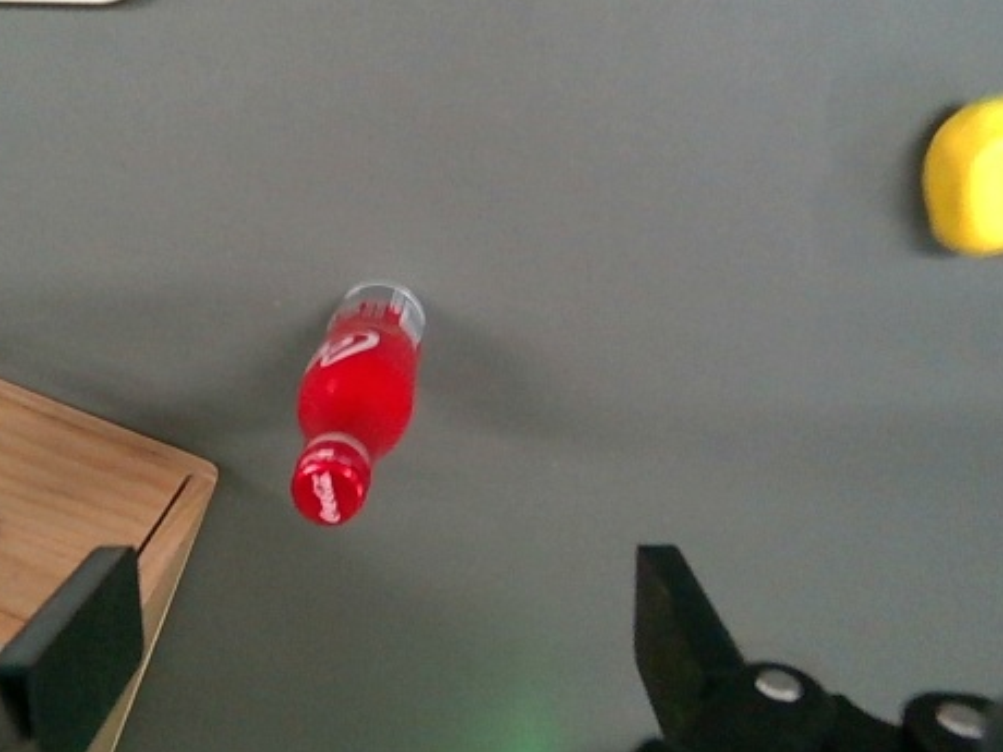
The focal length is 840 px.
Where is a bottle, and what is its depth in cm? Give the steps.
Position in the image: (360, 376)
Edges: (299, 396), (411, 411)
Apparent size = √((411 - 299)² + (411 - 396)²) = 113 px
True size ≈ 5.0 cm
Depth = focal length × true size / apparent size = 840 × 5.0 / 113 = 37.2 cm
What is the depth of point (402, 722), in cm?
56.7
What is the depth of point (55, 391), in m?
0.50
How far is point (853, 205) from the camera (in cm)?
46.3
